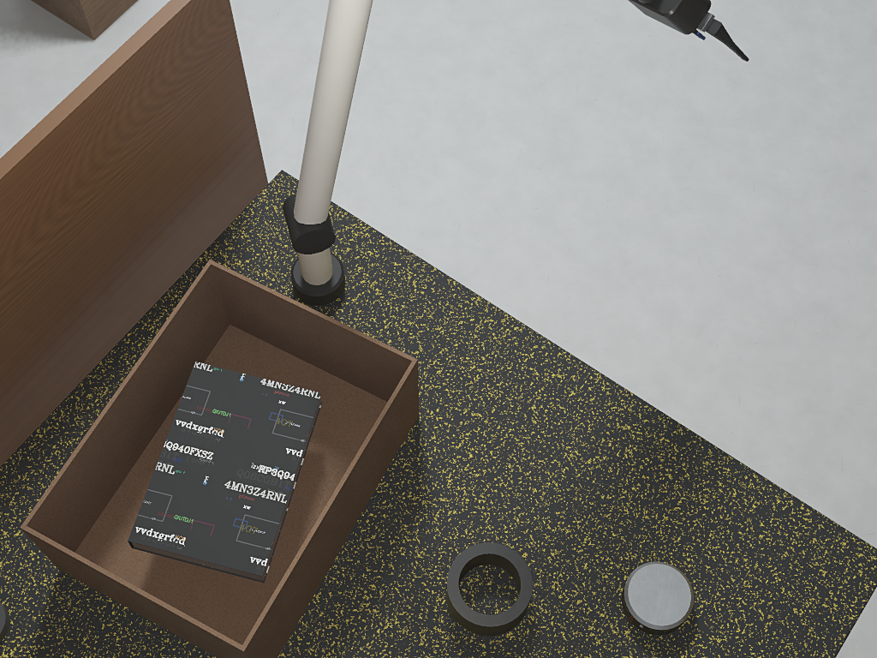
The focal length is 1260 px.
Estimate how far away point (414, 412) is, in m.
1.655
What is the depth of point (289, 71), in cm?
275.2
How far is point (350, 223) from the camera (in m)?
1.821
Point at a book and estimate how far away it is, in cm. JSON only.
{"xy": [227, 472], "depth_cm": 153.9}
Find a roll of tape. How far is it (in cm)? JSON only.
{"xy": [495, 559], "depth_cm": 156.6}
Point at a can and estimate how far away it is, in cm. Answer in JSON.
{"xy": [657, 598], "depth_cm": 153.8}
